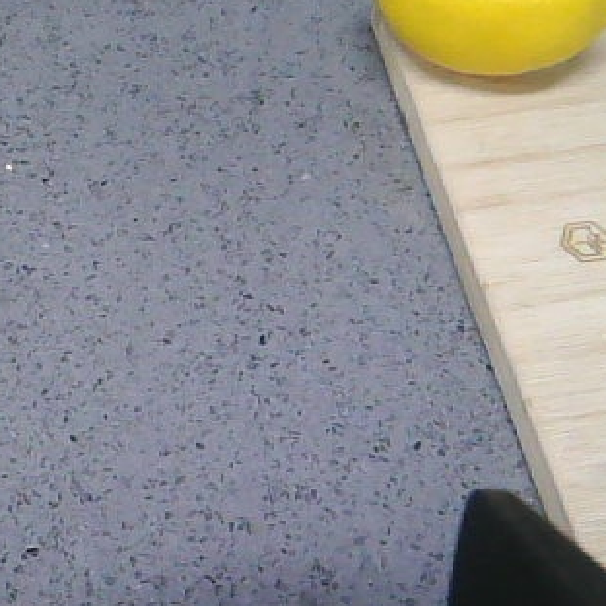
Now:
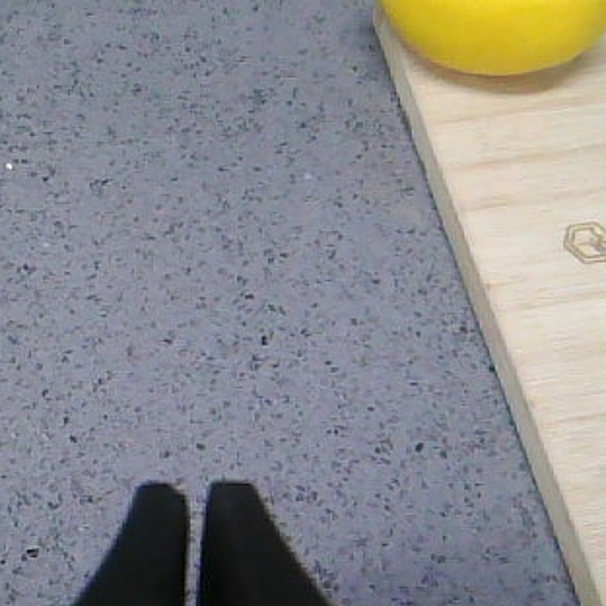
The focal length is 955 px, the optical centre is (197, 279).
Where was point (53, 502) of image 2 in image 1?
[53, 501]
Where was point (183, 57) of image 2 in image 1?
[181, 58]
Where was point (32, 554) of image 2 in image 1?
[32, 553]
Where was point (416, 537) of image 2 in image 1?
[414, 534]
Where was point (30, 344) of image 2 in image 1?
[29, 344]
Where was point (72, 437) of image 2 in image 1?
[72, 437]
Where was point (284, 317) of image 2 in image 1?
[283, 317]
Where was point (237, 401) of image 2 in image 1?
[236, 400]
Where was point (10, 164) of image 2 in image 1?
[10, 165]
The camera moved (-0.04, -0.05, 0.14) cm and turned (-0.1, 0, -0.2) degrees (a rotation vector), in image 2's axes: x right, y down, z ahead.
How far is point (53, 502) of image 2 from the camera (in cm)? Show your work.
In image 1: (53, 501)
Lens distortion: small
Corrected for the turn = (53, 501) rotated by (0.1, 0, 0.2) degrees = (52, 499)
Parallax in y = 499 - 502 = -3 px, too small to triangulate
Depth by eye ≈ 30.1 cm
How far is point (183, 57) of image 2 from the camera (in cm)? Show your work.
In image 1: (181, 58)
Lens distortion: small
Corrected for the turn = (181, 58) rotated by (0.1, 0, 0.2) degrees = (182, 56)
Parallax in x = 182 - 183 = -1 px, too small to triangulate
Depth by eye ≈ 40.0 cm
